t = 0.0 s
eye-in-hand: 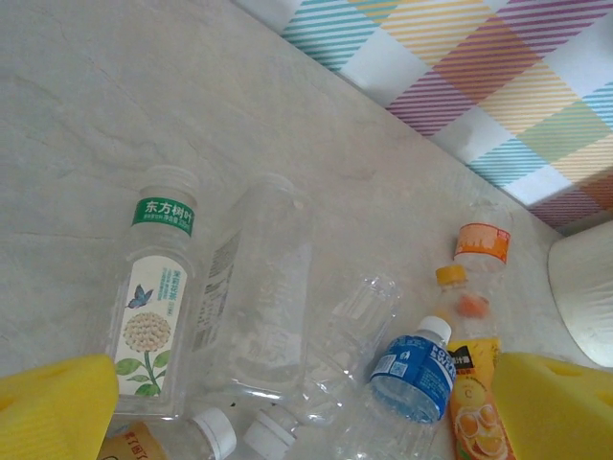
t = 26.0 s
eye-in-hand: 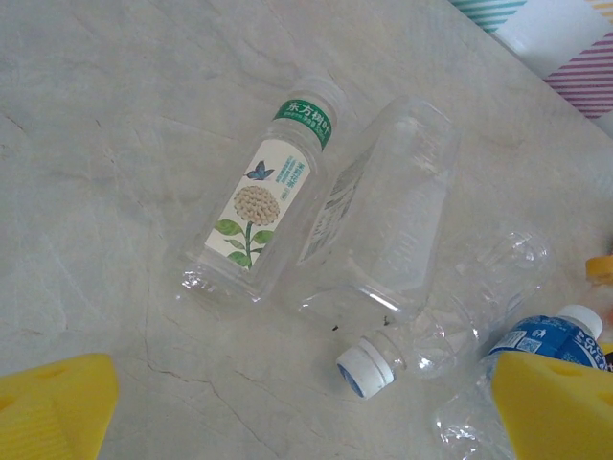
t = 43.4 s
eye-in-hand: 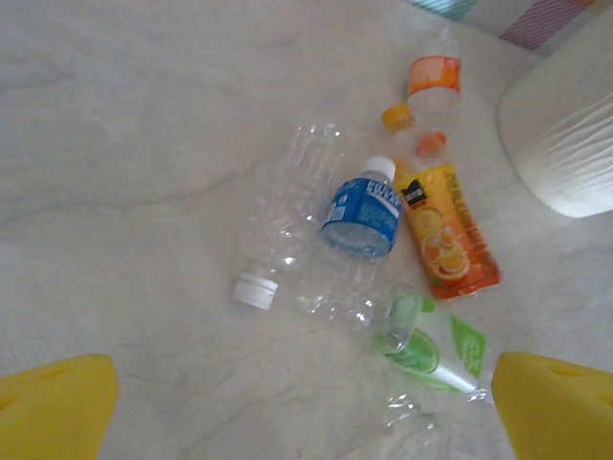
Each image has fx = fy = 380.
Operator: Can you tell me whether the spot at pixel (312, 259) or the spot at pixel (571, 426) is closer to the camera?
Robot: the spot at pixel (571, 426)
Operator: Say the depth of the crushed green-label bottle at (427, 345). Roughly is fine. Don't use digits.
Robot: twelve inches
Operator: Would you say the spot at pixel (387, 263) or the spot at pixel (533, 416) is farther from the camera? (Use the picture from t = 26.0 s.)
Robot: the spot at pixel (387, 263)
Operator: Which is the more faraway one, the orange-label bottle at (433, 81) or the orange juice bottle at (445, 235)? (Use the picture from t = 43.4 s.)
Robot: the orange-label bottle
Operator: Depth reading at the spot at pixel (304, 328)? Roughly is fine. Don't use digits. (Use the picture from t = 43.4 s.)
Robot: thirteen inches
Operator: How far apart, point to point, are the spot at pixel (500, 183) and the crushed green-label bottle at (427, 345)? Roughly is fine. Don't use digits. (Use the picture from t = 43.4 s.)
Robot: eleven inches
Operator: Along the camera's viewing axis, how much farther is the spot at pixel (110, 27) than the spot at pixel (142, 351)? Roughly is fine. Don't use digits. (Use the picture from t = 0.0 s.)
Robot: five inches
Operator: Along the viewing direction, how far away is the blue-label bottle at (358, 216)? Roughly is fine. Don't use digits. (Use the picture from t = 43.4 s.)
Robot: twelve inches
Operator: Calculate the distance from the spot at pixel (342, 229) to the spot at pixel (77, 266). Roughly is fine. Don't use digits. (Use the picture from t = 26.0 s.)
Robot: six inches
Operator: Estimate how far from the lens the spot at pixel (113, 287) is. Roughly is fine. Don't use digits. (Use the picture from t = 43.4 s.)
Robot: eleven inches
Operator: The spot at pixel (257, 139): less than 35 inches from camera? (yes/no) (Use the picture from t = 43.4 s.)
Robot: yes
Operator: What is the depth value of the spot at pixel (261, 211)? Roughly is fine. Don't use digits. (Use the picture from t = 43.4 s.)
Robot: thirteen inches
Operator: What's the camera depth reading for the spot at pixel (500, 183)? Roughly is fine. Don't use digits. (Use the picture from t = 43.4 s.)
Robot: nineteen inches
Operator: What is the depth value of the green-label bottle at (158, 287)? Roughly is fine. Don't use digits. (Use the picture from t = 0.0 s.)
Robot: eight inches
